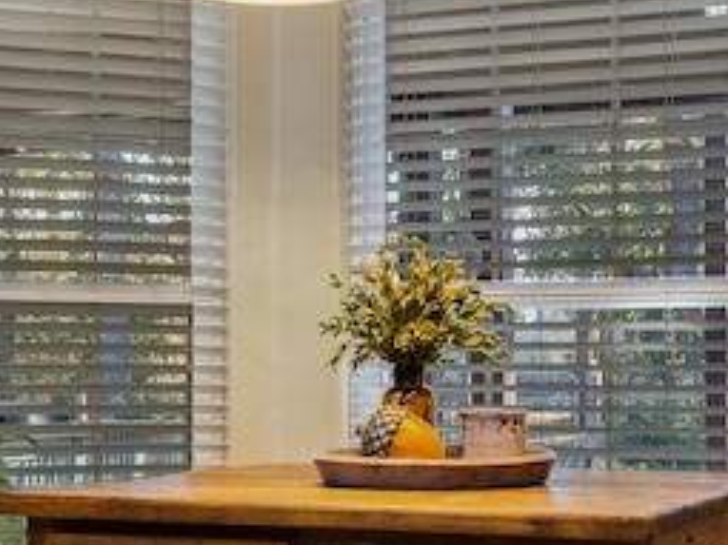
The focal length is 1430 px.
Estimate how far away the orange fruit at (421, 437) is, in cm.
216.4
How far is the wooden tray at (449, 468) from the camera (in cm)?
207.2
